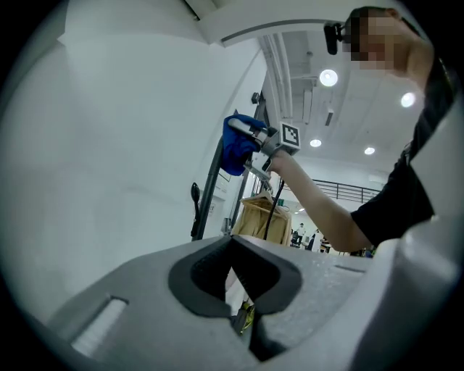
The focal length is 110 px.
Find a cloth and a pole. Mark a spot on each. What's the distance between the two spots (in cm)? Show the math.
Cloth: pixel (237, 144), depth ≈ 27.6 cm
Pole: pixel (206, 195), depth ≈ 25.4 cm
Offset across the image ≈ 15.0 cm
Depth offset = 27.6 − 25.4 = 2.2 cm
Distance = √(offset across the image² + depth offset²) = √(15.0² + 2.2²) = 15.2 cm
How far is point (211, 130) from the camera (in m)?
0.772
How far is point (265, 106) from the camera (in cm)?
280.8
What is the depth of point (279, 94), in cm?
250.6
